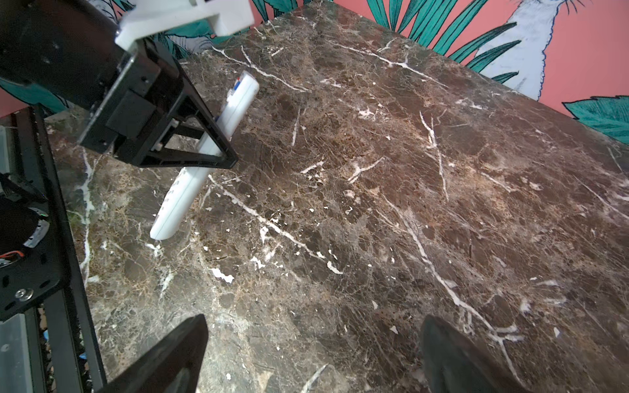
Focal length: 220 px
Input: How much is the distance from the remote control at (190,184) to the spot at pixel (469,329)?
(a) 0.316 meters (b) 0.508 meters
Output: a
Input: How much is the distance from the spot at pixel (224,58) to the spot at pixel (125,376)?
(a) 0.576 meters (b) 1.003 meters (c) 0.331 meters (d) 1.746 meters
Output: a
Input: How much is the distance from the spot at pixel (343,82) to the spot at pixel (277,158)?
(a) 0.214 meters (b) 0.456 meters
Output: a
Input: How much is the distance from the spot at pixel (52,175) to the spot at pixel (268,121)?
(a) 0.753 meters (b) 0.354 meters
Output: b
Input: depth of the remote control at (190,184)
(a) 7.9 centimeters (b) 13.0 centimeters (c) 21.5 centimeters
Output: c
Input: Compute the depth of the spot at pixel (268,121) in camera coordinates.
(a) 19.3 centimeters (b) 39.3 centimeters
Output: b
